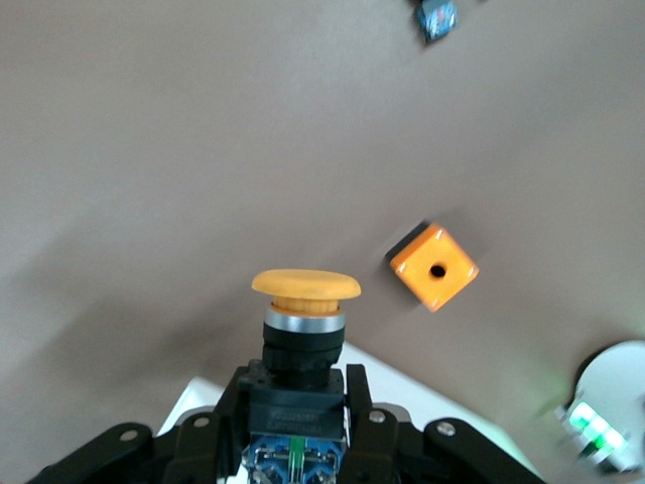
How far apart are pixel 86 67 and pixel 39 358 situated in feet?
1.303

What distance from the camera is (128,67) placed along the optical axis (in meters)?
0.453

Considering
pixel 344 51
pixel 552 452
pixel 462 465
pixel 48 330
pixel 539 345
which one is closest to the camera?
pixel 462 465

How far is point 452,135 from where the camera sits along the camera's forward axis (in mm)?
500

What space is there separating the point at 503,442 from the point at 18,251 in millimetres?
753

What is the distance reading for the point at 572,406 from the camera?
0.597 metres

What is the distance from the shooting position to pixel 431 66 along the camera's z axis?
1.561 ft

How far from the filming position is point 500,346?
1.931 feet

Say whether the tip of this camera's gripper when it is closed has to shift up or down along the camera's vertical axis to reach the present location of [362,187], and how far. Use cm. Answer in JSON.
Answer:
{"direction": "up", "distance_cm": 13.3}

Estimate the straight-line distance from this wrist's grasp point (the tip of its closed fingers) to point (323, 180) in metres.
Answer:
0.369

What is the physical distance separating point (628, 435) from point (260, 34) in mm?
692

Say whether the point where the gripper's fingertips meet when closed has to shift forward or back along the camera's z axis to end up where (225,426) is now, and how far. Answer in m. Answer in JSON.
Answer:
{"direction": "back", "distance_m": 0.042}

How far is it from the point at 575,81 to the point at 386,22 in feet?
0.836

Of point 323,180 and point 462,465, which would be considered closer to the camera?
point 462,465

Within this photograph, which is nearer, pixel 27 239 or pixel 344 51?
pixel 344 51

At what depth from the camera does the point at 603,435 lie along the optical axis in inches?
21.64

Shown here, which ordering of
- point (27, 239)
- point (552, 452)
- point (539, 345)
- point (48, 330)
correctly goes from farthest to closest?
point (552, 452), point (539, 345), point (48, 330), point (27, 239)

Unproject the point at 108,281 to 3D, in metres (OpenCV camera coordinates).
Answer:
(-0.290, 0.051, 0.520)

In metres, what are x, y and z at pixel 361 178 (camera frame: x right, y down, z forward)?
(0.047, -0.084, 0.507)

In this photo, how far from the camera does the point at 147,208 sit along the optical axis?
1.634ft

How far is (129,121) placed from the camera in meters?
0.469

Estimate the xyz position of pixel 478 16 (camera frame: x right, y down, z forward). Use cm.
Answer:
(18.4, -27.3, 46.4)

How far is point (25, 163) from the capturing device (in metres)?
0.473

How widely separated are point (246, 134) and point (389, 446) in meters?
0.440

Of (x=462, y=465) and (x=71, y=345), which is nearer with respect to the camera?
(x=462, y=465)

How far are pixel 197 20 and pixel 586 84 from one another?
48.7 centimetres

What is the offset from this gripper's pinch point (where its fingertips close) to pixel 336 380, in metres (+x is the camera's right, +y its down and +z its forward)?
(0.015, -0.012, -0.027)
